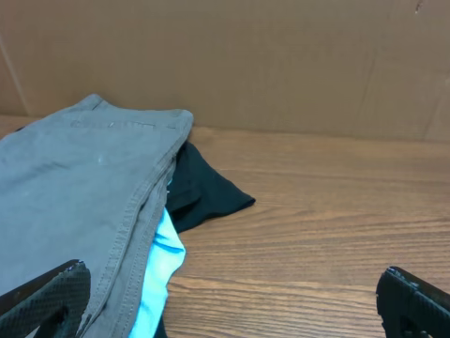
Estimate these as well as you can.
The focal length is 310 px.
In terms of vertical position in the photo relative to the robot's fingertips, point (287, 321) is further down.
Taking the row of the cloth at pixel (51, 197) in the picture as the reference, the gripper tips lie below it.
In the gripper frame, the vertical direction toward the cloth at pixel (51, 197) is down.
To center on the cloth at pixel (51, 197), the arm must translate left.
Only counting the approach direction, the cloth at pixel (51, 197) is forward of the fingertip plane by 21 cm.
